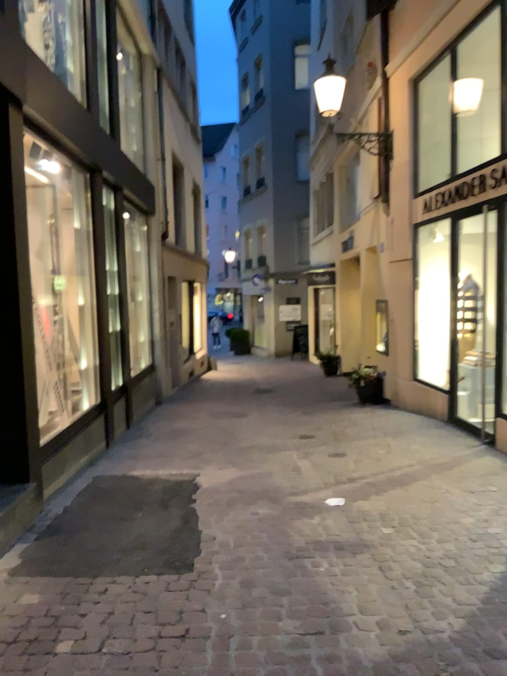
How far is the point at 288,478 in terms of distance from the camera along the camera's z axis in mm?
4824

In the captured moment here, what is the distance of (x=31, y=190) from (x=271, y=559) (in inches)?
117

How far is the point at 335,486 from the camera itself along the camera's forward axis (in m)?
4.61

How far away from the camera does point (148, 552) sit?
11.1 ft

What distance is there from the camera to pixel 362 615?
2.63 meters

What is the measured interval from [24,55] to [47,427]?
267 centimetres

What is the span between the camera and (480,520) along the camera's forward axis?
381 centimetres

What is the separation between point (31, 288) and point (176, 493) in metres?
1.89

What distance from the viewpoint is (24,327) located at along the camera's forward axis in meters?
3.87

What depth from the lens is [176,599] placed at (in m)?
2.79

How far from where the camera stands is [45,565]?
3.19 metres

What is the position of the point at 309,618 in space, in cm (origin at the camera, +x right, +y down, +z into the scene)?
(26, 132, 261)

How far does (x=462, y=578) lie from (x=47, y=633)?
6.72ft

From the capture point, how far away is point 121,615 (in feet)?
8.66

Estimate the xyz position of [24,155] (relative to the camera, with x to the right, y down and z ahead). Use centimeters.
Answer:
(-155, -118, 385)

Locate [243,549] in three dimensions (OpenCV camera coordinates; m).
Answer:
(-0.06, 1.30, 3.37)
